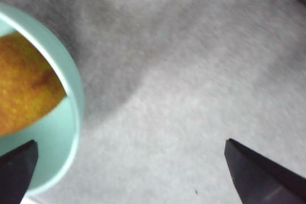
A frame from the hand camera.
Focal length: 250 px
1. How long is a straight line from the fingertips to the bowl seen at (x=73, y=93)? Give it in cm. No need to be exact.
roughly 4 centimetres
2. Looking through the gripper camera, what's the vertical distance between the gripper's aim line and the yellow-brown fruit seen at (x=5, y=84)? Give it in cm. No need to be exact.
Approximately 2 centimetres up.
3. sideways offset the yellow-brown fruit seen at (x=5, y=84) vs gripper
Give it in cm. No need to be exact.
7 centimetres left.
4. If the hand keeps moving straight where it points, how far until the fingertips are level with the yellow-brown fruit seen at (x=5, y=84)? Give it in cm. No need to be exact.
3 centimetres ahead.
